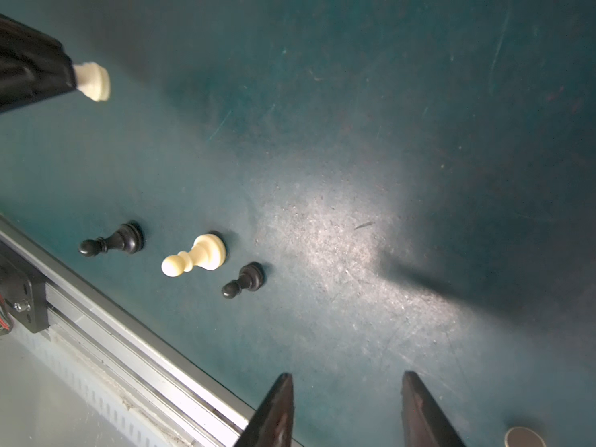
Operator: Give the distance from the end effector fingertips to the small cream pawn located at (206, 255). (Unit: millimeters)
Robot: 115
